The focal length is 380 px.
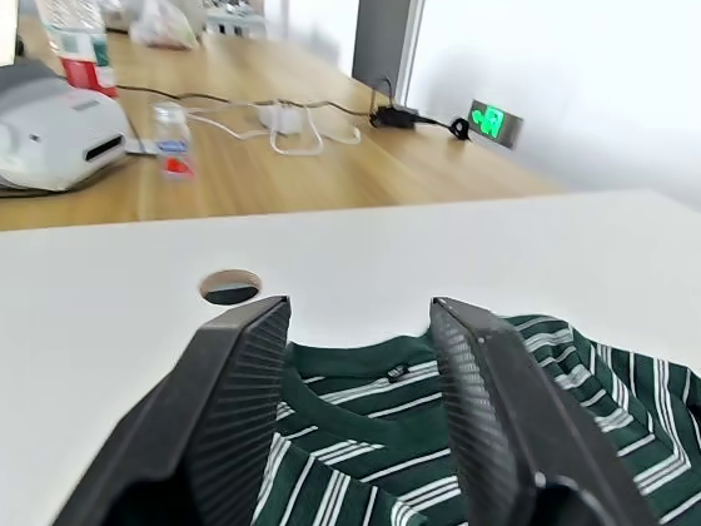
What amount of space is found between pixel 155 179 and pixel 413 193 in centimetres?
33.1

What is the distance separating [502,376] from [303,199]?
1.456 feet

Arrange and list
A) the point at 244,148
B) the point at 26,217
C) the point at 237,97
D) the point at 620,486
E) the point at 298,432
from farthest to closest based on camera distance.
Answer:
the point at 237,97 → the point at 244,148 → the point at 26,217 → the point at 298,432 → the point at 620,486

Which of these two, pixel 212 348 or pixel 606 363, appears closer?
pixel 212 348

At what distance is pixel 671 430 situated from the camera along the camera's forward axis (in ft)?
0.767

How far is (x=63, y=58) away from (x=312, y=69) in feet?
2.658

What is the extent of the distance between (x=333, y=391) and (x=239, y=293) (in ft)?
0.404

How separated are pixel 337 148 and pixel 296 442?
548mm

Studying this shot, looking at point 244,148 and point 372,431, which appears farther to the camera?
point 244,148

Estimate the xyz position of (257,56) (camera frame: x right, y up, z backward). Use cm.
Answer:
(-29.4, 65.2, -127.7)

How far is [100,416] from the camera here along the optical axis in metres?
0.212

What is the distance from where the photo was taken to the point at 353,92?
1.053 meters

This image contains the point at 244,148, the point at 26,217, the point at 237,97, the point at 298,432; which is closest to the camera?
the point at 298,432

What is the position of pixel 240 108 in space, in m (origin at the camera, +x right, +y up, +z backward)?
(-0.210, 0.297, -0.770)

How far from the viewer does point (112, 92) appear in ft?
1.965

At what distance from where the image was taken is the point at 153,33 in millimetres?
1211

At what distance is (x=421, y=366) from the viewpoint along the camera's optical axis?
0.262m

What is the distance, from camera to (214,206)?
0.440 m

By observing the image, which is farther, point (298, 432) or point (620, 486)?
point (298, 432)

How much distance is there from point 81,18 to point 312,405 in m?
0.612

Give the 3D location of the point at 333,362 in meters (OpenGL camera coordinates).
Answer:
(-0.012, -0.069, -0.257)

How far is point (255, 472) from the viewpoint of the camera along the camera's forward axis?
72 mm

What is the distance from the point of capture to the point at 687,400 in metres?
0.252
